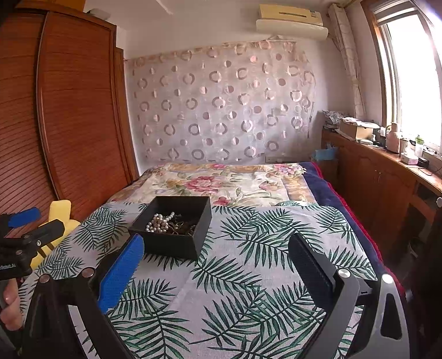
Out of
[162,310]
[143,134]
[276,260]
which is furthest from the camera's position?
[143,134]

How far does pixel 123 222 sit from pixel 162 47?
2298 millimetres

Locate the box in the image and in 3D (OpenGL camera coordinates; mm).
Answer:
(173, 242), at (-76, -101, -269)

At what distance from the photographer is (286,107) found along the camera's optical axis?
1.898 meters

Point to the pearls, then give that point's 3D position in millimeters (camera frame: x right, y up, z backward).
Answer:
(158, 222), at (-127, -86, -342)

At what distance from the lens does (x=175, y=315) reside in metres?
0.183

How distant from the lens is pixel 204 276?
24.8 centimetres

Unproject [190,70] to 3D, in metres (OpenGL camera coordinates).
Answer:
(-0.351, 1.322, -1.847)

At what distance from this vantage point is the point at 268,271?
0.809ft

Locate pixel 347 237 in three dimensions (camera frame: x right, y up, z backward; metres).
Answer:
(0.253, -0.112, -0.277)

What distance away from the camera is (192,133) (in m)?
2.155

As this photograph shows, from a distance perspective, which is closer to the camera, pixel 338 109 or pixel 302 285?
pixel 302 285

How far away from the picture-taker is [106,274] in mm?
61

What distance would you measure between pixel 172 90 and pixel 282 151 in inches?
61.17

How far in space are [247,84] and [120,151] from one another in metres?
1.538

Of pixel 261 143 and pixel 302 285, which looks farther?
pixel 261 143

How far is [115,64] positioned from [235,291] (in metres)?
1.639

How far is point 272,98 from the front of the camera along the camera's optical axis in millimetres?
1883

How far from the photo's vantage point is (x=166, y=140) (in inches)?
87.27
